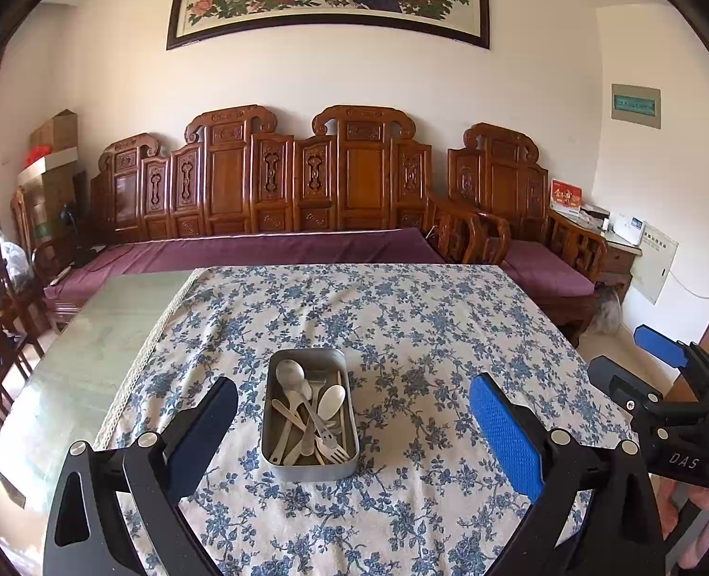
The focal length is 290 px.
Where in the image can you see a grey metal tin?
(280, 463)

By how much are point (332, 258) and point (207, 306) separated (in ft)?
1.966

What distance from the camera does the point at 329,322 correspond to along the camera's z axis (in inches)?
24.26

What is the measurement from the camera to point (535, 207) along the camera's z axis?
146.0 centimetres

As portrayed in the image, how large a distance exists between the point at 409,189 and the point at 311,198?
502 millimetres

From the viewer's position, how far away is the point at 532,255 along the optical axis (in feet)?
4.141

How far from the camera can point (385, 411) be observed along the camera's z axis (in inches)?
16.62

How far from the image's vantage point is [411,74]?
1197 mm

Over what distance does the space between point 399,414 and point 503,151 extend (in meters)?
1.564

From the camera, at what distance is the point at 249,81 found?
3.774ft

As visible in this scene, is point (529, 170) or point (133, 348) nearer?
point (133, 348)

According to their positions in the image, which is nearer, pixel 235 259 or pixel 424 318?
pixel 424 318

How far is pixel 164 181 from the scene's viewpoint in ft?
4.185

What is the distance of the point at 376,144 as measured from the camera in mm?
1327

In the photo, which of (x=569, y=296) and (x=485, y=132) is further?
(x=485, y=132)

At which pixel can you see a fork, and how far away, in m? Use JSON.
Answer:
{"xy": [331, 446], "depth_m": 0.337}

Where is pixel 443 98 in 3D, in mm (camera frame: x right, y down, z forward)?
(477, -1031, 1263)

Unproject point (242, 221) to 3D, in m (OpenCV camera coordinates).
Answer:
(-0.581, -0.345, 1.388)

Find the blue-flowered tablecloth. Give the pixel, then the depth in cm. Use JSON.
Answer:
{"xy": [425, 343], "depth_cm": 56.7}

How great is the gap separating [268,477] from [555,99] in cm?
223.9
